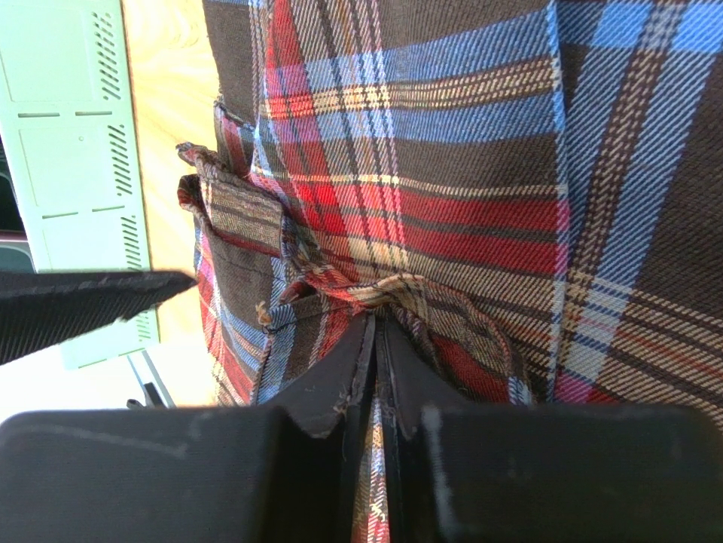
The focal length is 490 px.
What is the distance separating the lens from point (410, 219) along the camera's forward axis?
0.13 meters

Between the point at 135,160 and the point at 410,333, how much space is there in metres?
0.36

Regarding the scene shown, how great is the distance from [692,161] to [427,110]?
0.05m

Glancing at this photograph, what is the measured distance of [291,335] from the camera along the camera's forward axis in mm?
167

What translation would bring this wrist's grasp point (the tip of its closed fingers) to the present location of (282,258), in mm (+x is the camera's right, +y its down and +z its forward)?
(-32, -21, 20)

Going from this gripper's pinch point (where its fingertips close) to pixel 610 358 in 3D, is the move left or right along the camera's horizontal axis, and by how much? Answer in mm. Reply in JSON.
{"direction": "right", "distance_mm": 47}

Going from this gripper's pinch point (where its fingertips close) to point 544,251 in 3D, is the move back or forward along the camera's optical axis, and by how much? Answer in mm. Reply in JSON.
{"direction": "back", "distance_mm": 49}

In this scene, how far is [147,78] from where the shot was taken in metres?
0.35

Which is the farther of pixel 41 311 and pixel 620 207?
pixel 41 311

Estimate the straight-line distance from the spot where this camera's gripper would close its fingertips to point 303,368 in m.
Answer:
0.03

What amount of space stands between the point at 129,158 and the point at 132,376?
14.61 inches

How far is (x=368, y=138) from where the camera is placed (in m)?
0.13

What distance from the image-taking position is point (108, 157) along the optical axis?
0.40 metres

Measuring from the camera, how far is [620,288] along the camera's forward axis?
0.10m

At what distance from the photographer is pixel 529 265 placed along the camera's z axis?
10.4 cm

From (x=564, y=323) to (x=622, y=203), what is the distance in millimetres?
29

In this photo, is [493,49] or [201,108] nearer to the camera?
[493,49]

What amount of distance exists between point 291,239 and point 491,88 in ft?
0.29

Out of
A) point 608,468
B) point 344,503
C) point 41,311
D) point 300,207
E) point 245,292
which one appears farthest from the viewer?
point 245,292

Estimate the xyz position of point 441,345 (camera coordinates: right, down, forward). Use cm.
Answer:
(2.2, 2.1, 13.4)

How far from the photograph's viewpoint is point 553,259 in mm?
100

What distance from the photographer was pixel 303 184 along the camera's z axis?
148mm

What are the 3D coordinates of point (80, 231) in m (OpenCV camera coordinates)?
(-0.237, -0.034, 0.418)

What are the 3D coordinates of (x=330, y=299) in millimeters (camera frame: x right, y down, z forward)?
(-10, 9, 155)

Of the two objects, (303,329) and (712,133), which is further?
(303,329)

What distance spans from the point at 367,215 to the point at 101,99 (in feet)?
1.10

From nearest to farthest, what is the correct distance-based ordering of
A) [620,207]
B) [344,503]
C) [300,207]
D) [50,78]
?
[344,503]
[620,207]
[300,207]
[50,78]
